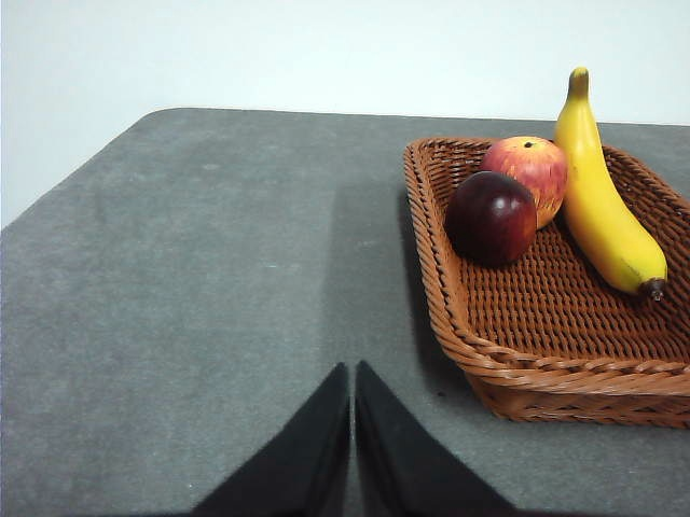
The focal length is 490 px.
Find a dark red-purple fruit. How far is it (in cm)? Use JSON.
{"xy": [493, 219], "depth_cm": 33.0}
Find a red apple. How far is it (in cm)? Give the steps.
Pixel: (528, 173)
Opposite edges: (502, 139), (561, 202)
Span in the image = √((561 − 502)² + (202 − 139)²) = 86 px
True span ≈ 6.8 cm
Depth = focal length × true span ÷ span in the image = 490 × 6.8 ÷ 86 = 38.7 cm
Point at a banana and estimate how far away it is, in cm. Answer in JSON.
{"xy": [604, 198], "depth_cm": 36.5}
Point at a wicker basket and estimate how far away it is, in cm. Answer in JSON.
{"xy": [491, 357], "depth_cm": 21.1}
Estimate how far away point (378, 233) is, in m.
0.415
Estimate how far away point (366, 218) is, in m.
0.436
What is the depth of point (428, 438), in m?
0.085
